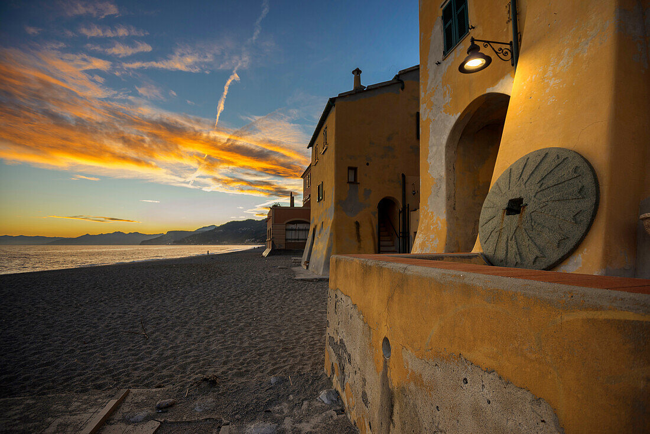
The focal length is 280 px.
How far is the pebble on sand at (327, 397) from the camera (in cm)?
297.5
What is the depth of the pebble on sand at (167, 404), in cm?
296.3
